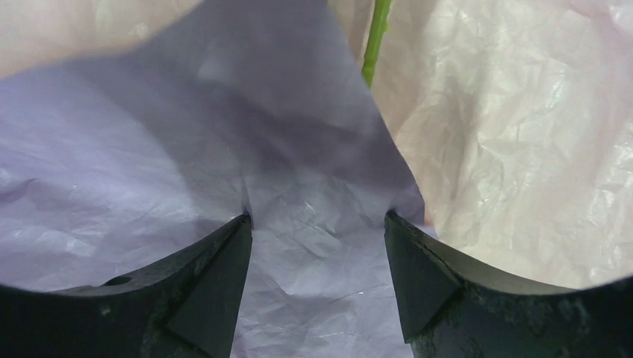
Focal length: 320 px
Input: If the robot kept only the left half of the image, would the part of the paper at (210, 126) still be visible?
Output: yes
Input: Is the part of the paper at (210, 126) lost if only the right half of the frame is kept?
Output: yes
